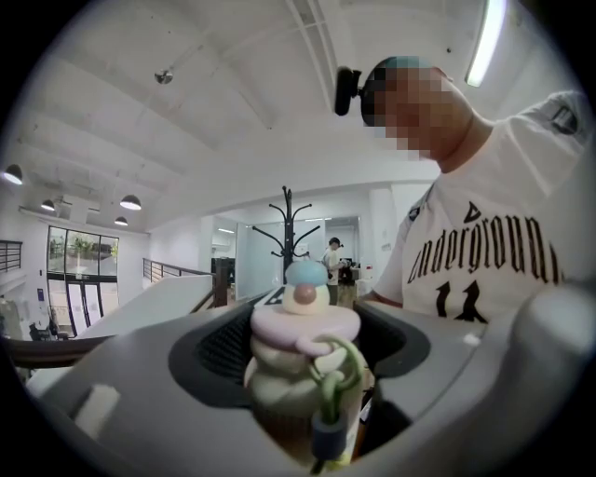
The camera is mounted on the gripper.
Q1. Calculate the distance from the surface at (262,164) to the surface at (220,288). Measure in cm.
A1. 219.7 cm

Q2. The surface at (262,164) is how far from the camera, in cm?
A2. 208.8 cm

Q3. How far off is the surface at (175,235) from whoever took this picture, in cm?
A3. 323.6 cm

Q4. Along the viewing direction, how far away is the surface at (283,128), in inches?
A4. 81.2 in

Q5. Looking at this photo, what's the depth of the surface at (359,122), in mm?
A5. 1631 mm

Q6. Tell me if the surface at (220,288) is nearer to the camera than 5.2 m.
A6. yes

